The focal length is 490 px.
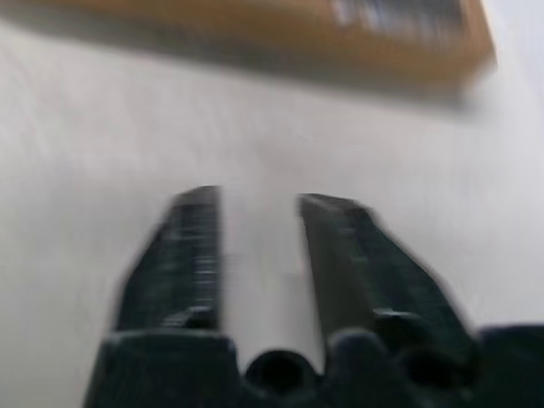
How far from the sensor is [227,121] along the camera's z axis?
14.2 cm

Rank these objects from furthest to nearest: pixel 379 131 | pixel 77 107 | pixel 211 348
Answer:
1. pixel 379 131
2. pixel 77 107
3. pixel 211 348

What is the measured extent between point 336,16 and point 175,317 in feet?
0.35

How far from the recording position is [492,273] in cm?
16.5

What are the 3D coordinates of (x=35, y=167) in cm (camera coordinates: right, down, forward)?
(-5.7, -0.9, 11.3)

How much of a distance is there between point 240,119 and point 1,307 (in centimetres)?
8.1

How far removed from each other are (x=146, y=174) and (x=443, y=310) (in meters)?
0.08

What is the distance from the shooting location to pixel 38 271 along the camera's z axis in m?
0.10

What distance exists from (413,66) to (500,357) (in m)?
0.13

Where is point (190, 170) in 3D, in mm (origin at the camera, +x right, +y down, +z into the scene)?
(-22, -9, 131)

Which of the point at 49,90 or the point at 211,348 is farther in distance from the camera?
the point at 49,90

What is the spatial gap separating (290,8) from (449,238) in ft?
0.29

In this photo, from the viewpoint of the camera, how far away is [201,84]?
0.14 metres

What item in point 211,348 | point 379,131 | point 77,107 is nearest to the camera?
point 211,348

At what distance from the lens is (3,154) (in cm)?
11.1

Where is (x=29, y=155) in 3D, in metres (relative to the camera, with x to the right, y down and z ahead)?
(-0.058, -0.012, 0.113)

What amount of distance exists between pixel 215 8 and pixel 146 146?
0.04 m

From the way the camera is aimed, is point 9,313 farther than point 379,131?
No

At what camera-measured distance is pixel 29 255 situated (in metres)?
0.10

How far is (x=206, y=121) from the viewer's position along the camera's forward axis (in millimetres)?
139

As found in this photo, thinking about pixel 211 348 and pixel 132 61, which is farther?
pixel 132 61

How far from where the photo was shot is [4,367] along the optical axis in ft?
0.31

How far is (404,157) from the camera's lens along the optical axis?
0.551 feet
